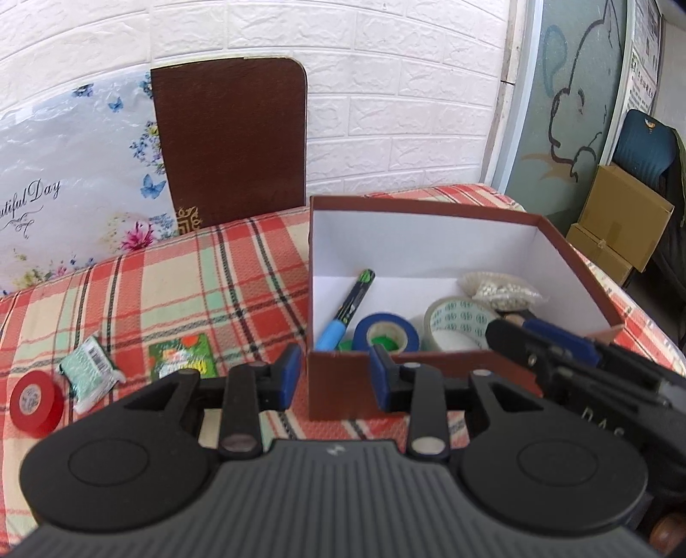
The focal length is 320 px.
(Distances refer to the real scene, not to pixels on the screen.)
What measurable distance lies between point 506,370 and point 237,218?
404 millimetres

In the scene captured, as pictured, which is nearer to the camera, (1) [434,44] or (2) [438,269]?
(2) [438,269]

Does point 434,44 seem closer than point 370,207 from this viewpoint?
No

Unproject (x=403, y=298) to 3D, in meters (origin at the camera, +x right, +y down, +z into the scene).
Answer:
(0.077, 0.025, 0.351)

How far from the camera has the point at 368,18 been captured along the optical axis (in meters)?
0.369

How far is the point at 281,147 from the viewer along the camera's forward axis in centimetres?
42.6

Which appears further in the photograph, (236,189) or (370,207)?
(236,189)

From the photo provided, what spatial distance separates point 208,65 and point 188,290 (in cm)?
28.0

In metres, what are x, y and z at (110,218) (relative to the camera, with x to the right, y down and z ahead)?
(-0.306, -0.079, 0.355)

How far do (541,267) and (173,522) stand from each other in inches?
15.85

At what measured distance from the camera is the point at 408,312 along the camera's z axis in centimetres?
33.7

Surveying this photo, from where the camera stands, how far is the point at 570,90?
0.646 metres

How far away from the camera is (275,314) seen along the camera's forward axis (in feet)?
1.059

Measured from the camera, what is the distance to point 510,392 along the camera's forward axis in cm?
7.7

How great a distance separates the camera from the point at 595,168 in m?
1.021

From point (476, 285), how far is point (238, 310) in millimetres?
258

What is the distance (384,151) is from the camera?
541 millimetres

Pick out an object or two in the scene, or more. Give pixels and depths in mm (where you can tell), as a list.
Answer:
- marker (347,313): 314 mm
- green card (182,356): 250 mm
- red-brown box (344,386): 193 mm
- dark chair (647,146)
- green-silver packet (90,373): 214 mm
- brown board (231,141): 387 mm
